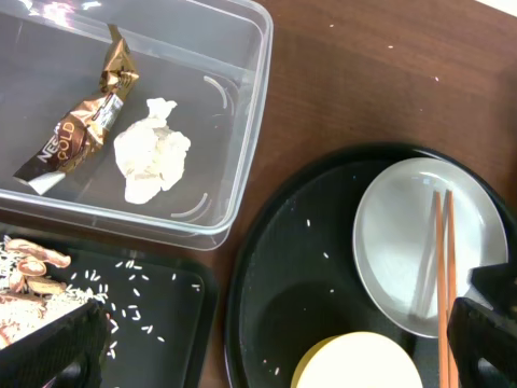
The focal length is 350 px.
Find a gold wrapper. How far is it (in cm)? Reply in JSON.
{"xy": [83, 127], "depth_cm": 29.4}
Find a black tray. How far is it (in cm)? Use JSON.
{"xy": [298, 300], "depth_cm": 33.9}
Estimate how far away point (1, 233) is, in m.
0.29
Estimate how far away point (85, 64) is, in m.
0.33
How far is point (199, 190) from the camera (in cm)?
33.6
